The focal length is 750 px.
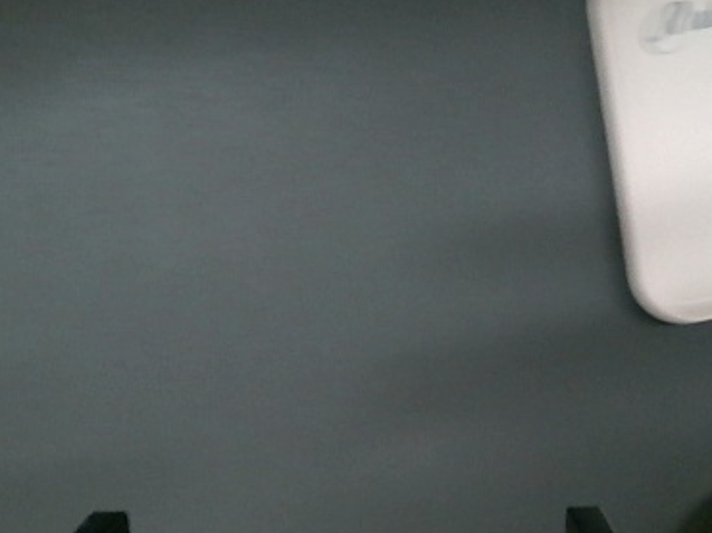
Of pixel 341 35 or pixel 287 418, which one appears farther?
pixel 287 418

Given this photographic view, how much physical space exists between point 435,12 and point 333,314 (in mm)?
186

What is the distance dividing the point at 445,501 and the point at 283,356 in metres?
0.139

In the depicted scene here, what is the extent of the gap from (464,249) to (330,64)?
133 millimetres

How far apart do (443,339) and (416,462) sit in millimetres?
82

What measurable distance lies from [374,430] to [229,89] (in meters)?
0.223

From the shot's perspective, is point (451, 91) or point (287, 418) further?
point (287, 418)

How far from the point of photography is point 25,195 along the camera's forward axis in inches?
17.71

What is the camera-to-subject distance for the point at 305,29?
1.400 feet

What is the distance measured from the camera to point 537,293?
447 mm

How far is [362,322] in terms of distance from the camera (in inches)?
17.88

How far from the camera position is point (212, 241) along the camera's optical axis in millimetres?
450

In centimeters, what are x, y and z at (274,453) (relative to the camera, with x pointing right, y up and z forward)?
(-5.1, -11.7, 47.1)

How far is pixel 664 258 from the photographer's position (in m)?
0.437

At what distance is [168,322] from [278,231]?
88 millimetres

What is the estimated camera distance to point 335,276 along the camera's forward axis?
450mm

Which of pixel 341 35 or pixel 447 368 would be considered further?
pixel 447 368

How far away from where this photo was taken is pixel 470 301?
0.449 metres

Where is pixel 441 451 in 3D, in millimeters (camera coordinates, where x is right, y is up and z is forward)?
(54, -116, 466)

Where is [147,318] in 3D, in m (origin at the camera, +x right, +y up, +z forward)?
(-0.126, -0.032, 0.460)

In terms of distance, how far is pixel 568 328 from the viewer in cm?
45.0
